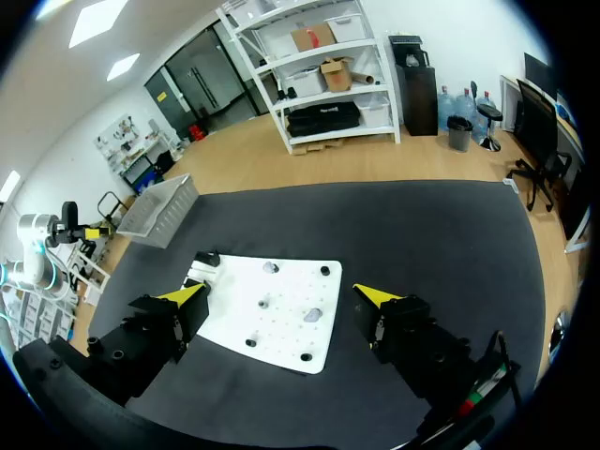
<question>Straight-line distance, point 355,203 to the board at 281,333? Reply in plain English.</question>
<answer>It's about 0.25 m.</answer>
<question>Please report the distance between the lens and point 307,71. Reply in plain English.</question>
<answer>1.36 m, roughly.</answer>
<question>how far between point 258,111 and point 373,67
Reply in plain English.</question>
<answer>Around 2.69 m, point to point.</answer>
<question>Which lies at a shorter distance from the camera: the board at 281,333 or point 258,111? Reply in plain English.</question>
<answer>The board at 281,333.</answer>
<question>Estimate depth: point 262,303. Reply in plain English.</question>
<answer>Point 262,303 sits about 0.26 m away.</answer>
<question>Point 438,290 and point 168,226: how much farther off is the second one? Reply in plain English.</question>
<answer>Depth difference is 0.30 m.</answer>
